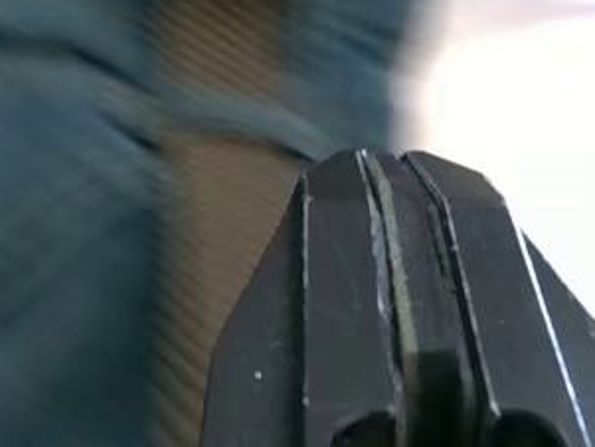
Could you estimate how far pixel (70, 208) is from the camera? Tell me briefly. Around 18.5 cm.
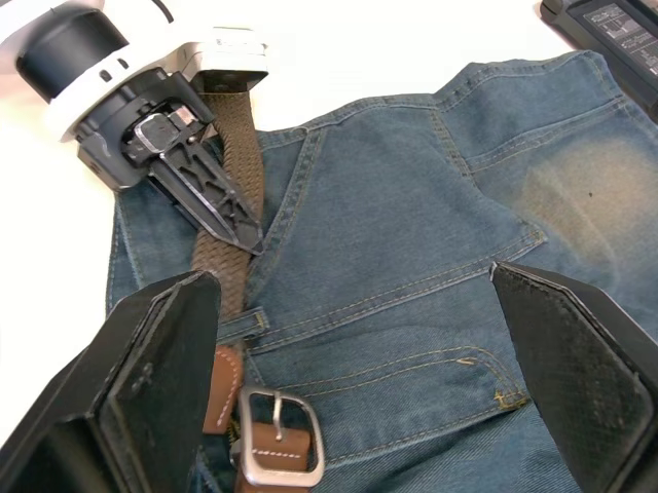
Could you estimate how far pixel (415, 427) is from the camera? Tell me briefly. Around 21.2 cm.
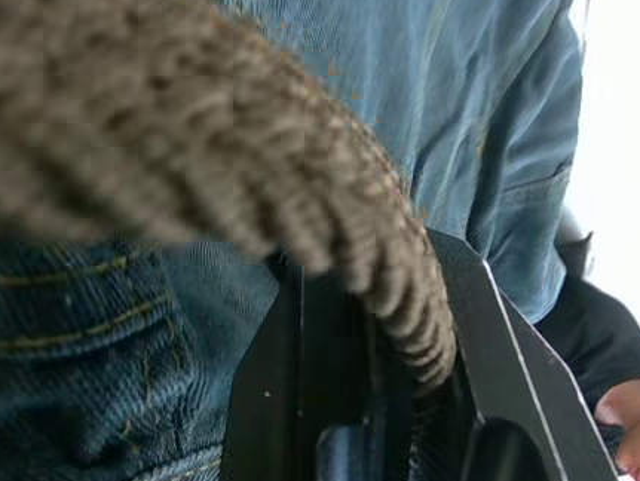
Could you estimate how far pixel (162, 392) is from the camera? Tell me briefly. Around 8.4 cm.
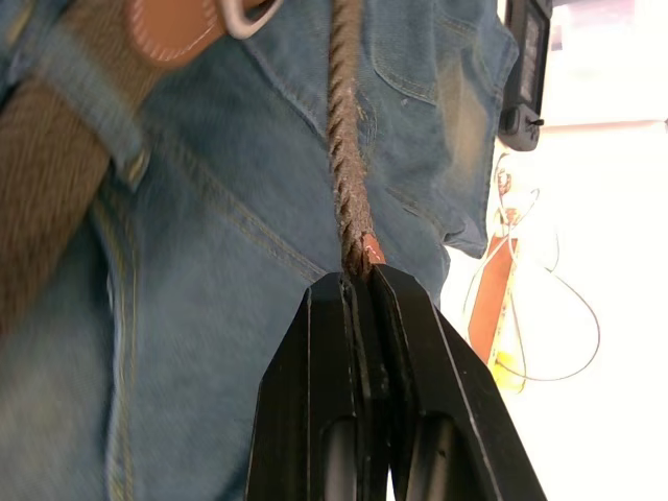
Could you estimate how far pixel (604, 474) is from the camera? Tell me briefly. Around 46.2 cm.
